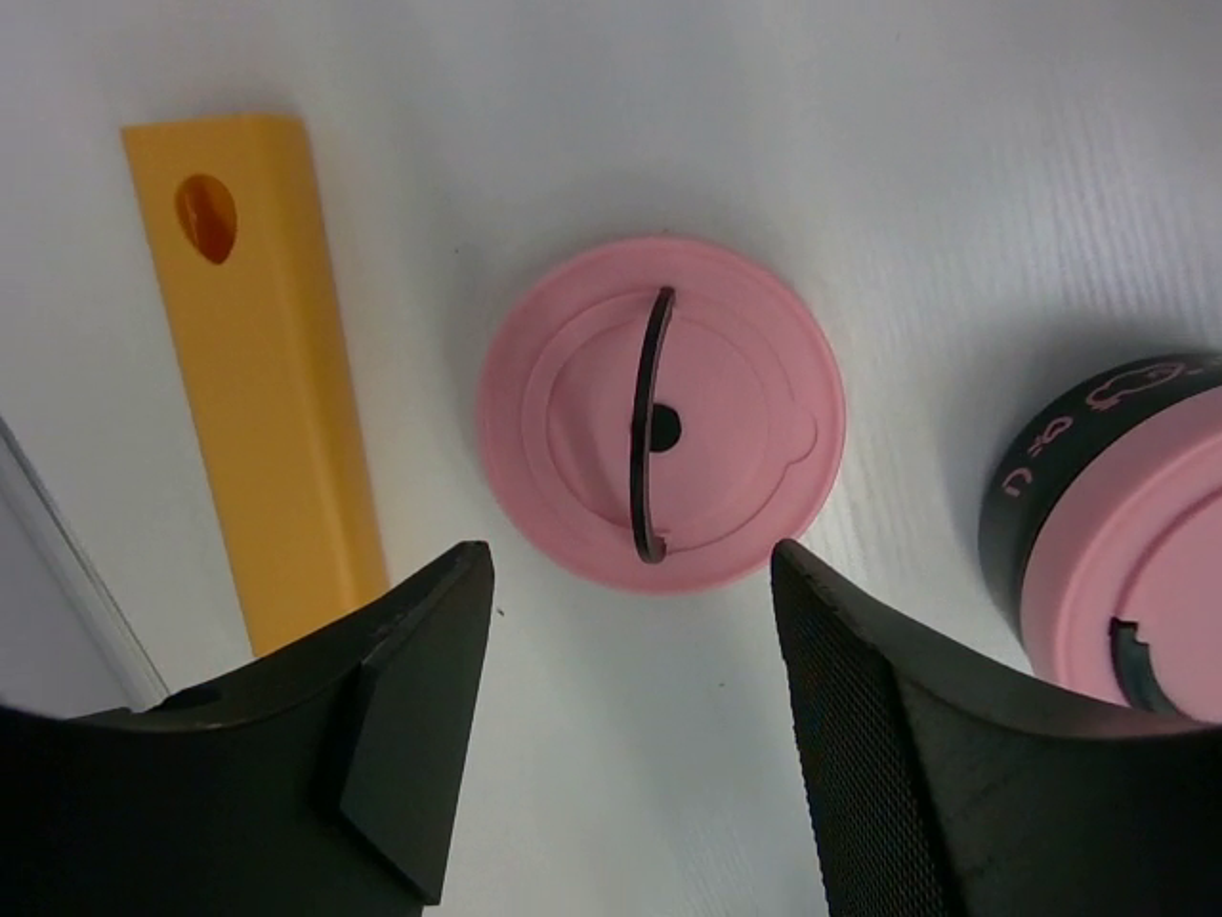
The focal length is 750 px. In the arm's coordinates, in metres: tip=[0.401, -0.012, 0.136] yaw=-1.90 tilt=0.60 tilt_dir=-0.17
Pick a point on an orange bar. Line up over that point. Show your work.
Orange bar: at (226, 190)
Going straight down, the gripper lands at: (653, 466)
Error right in the picture ≈ -0.136 m
Error up in the picture ≈ 0.078 m
Picture right, in the arm's axes = (cos(yaw), sin(yaw)) = (cos(-1.90), sin(-1.90)) = (-0.323, -0.946)
Picture up, in the arm's axes = (-sin(yaw), cos(yaw)) = (0.946, -0.323)
Move = error right × picture right + error up × picture up = -0.136 × (-0.323, -0.946) + 0.078 × (0.946, -0.323) = (0.118, 0.103) m
Goal = tip + move = (0.401, -0.012) + (0.118, 0.103) = (0.519, 0.091) m
Distance to move = √(0.118² + 0.103²) = 0.157 m
Lined up to begin with (within 0.02 m)? 0.157 ≥ 0.02, so no
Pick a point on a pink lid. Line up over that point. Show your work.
Pink lid: at (1131, 539)
Going straight down, the gripper lands at: (653, 466)
Error right in the picture ≈ 0.120 m
Error up in the picture ≈ -0.012 m
Picture right, in the arm's axes = (cos(yaw), sin(yaw)) = (cos(-1.90), sin(-1.90)) = (-0.323, -0.946)
Picture up, in the arm's axes = (-sin(yaw), cos(yaw)) = (0.946, -0.323)
Move = error right × picture right + error up × picture up = 0.120 × (-0.323, -0.946) + (-0.012) × (0.946, -0.323) = (-0.050, -0.110) m
Goal = tip + move = (0.401, -0.012) + (-0.050, -0.110) = (0.351, -0.122) m
Distance to move = √((-0.050)² + (-0.110)²) = 0.121 m
Lined up to begin with (within 0.02 m)? 0.121 ≥ 0.02, so no
